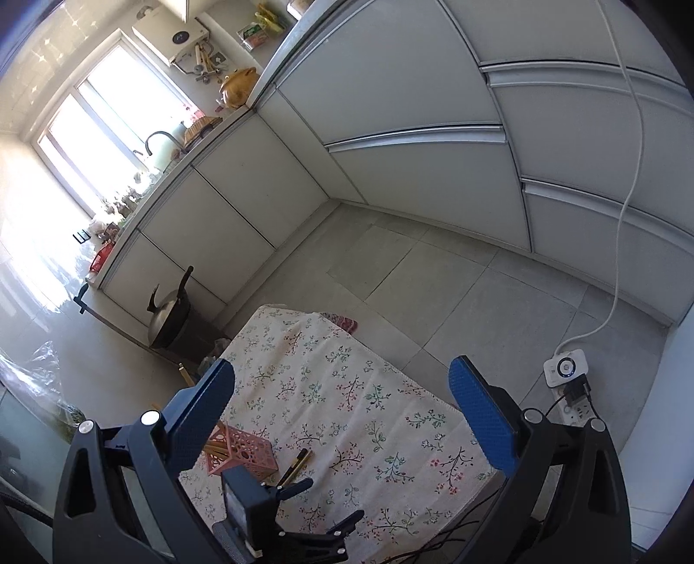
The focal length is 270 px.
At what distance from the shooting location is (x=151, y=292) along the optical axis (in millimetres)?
1104

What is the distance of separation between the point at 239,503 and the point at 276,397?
0.307m

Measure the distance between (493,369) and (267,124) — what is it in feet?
4.359

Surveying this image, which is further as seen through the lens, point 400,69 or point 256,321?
point 256,321

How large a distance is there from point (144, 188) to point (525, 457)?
6.608 feet

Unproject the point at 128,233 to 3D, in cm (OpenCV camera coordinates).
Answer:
(-102.4, -25.6, 95.5)

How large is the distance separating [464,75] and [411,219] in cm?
72.4

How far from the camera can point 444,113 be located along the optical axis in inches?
15.87

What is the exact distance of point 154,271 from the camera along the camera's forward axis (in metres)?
1.081

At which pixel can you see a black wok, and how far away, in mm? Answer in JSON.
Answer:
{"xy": [166, 316], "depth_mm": 925}

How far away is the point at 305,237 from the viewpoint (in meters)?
1.435

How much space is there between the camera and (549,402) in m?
0.382

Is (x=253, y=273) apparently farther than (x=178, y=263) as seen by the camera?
Yes

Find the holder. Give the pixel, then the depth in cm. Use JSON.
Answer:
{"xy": [241, 452], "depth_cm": 34.2}

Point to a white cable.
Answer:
(631, 186)

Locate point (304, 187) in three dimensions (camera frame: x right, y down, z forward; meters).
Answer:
(-0.201, -0.519, 1.318)

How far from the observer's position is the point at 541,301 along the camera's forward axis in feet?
1.694

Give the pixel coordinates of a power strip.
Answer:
(567, 368)

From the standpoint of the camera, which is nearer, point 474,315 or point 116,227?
point 474,315

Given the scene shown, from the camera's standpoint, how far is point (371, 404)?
35.8 centimetres

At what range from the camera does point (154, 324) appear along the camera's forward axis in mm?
945
